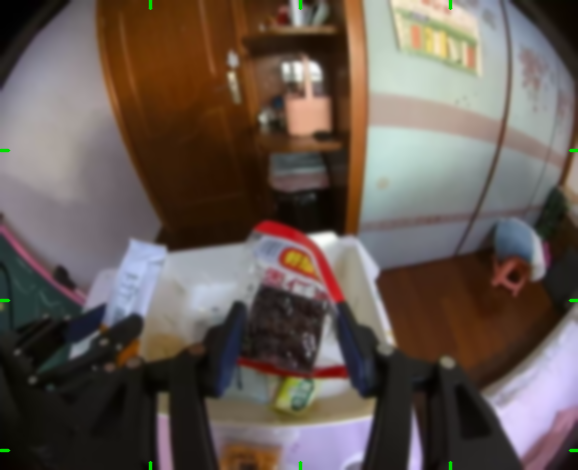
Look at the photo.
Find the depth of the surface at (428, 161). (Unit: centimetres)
68.6
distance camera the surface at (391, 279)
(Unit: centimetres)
112.8
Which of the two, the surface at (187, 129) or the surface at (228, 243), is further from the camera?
surface at (228, 243)
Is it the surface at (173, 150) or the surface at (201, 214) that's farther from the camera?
surface at (201, 214)
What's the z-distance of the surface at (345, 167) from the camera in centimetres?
72.2
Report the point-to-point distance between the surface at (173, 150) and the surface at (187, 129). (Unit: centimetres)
17.5
